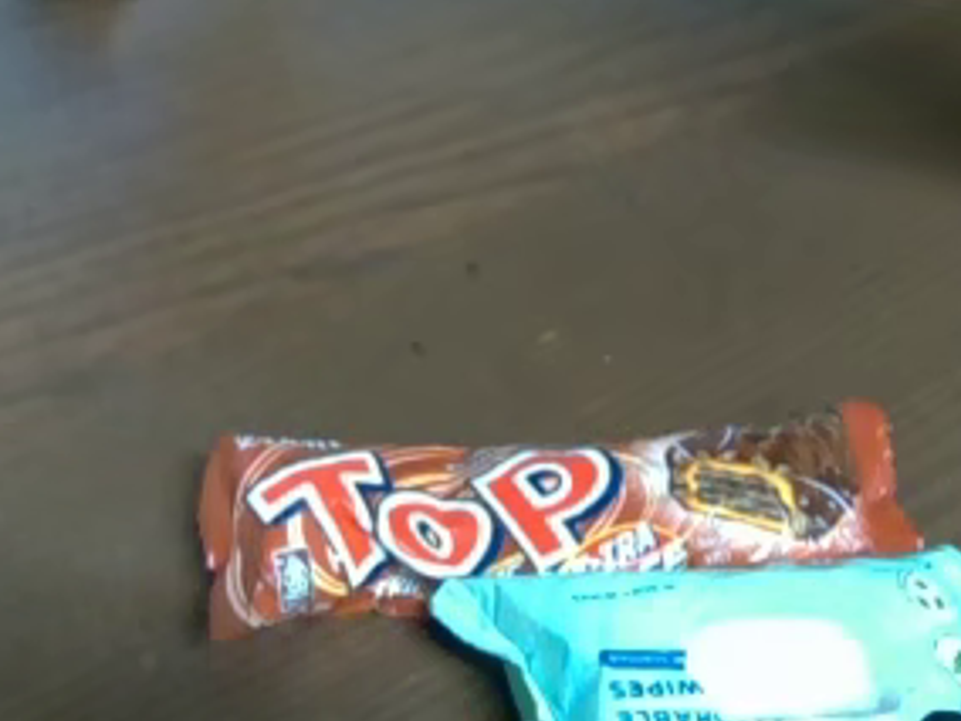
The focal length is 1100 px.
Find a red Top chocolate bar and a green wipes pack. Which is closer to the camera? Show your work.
Red Top chocolate bar: pixel (336, 522), depth ≈ 25.7 cm
Green wipes pack: pixel (729, 692), depth ≈ 20.9 cm
Compare the depths: 20.9 < 25.7
Answer: green wipes pack
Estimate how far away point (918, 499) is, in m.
0.283
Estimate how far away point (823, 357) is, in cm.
31.7
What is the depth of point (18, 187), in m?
0.360
